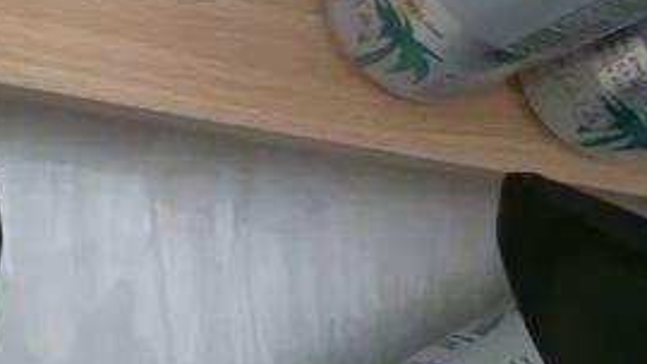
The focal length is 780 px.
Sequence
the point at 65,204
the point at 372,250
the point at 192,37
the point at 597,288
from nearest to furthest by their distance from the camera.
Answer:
the point at 597,288, the point at 192,37, the point at 65,204, the point at 372,250

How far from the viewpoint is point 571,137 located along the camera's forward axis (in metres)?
0.24

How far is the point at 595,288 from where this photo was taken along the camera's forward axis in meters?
0.10

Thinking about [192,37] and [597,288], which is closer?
[597,288]

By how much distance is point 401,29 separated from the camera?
7.66 inches

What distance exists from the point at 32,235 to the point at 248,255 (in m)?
0.07

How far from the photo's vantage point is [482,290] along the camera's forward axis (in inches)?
11.18

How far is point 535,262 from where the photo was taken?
106 mm

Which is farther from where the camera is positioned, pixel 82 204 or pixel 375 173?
pixel 375 173

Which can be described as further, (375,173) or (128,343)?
(375,173)

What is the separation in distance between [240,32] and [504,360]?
11.3 centimetres

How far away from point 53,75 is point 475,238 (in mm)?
161

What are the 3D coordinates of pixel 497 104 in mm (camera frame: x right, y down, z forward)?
(49, -24, 240)

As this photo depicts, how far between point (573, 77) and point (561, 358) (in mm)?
137

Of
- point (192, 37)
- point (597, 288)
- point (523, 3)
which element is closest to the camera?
point (597, 288)

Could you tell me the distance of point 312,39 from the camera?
218mm

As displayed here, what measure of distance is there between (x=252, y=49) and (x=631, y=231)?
0.441 feet

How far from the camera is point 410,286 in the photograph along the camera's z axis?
0.27 metres

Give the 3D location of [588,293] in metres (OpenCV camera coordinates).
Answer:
(0.029, 0.012, 0.096)

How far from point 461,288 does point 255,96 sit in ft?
0.37

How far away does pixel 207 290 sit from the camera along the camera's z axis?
241 millimetres

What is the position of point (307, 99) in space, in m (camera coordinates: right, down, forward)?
(-0.005, -0.023, 0.215)

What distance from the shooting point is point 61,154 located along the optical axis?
228mm
